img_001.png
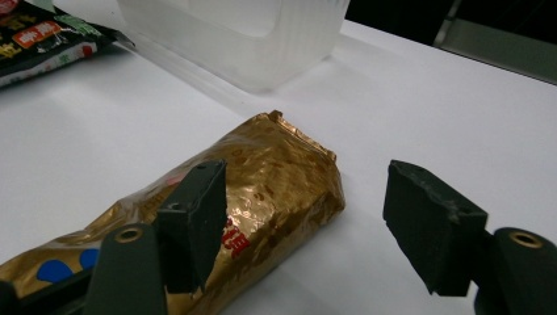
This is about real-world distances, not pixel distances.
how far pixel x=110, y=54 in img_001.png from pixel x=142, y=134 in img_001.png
About 134 mm.
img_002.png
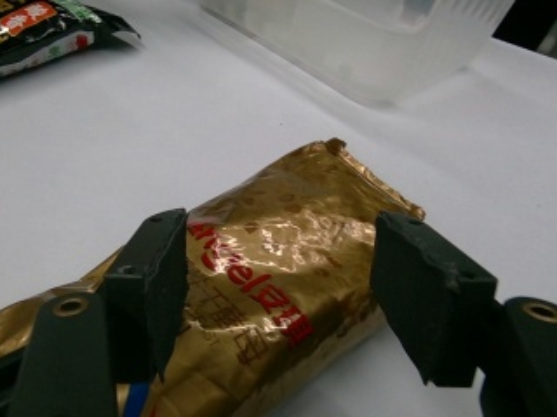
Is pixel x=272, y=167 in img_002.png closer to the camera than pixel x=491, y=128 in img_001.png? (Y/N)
Y.
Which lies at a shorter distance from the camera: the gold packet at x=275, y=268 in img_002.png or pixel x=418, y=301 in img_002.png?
Pixel x=418, y=301 in img_002.png.
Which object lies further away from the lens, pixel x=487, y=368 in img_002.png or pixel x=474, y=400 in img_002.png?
Pixel x=474, y=400 in img_002.png.
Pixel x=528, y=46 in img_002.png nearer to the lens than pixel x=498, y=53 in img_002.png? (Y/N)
N.
